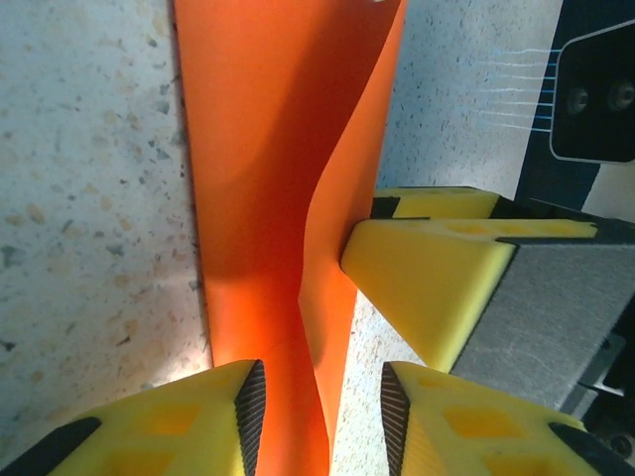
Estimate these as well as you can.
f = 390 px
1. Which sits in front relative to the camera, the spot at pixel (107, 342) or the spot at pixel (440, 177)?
The spot at pixel (107, 342)
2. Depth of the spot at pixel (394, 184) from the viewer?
Approx. 18.1 cm
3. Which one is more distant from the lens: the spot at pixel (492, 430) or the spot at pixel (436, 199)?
The spot at pixel (436, 199)
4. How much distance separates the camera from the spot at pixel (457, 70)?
Approx. 21.6 cm
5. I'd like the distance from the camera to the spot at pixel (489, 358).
Approx. 9.0 cm
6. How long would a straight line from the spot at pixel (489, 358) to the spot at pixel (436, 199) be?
Approx. 6.6 cm
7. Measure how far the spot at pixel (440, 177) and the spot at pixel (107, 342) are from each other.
Approx. 20.7 cm
